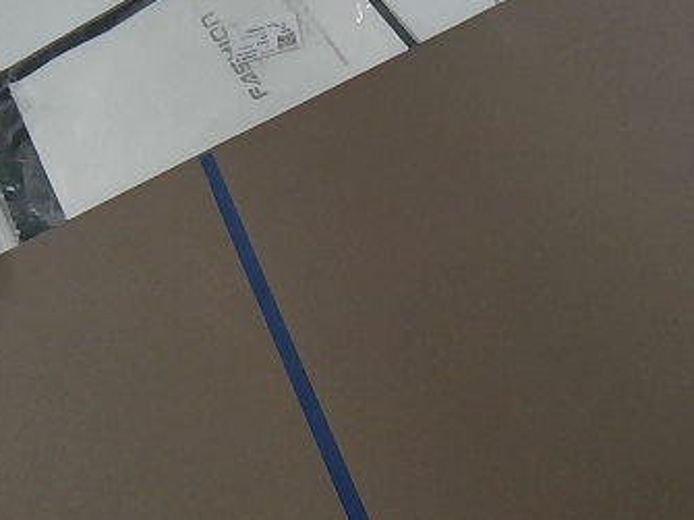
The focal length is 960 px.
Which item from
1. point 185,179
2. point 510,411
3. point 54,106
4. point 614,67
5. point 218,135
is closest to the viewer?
point 510,411

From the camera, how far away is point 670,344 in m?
0.501

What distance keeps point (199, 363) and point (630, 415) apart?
0.807ft

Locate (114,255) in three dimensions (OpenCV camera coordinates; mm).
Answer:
(-149, -3, 623)

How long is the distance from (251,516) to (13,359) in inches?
7.69

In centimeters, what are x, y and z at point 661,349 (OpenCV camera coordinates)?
(16.5, 4.7, 50.2)

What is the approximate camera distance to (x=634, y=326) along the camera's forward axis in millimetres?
511

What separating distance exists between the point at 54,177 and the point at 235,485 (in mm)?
388

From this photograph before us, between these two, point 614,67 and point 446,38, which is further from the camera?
point 446,38

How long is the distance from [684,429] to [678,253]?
0.101 metres

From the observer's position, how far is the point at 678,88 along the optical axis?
0.578 meters

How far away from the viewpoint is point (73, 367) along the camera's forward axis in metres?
0.589

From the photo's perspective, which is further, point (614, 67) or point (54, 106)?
point (54, 106)

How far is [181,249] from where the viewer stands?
0.612 m

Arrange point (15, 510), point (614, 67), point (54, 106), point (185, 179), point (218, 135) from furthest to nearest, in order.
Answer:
point (54, 106) > point (218, 135) > point (185, 179) > point (614, 67) > point (15, 510)

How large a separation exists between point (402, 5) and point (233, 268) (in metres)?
0.325

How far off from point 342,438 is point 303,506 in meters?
0.042

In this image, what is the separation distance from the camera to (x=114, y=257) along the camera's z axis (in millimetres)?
622

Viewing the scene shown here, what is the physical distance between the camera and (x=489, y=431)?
504 millimetres

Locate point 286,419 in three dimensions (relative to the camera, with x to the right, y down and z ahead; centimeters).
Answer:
(-3.3, 8.9, 53.7)

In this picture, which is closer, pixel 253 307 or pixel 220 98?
pixel 253 307

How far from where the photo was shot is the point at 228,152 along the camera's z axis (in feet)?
2.104

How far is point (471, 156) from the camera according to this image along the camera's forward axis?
1.940 feet
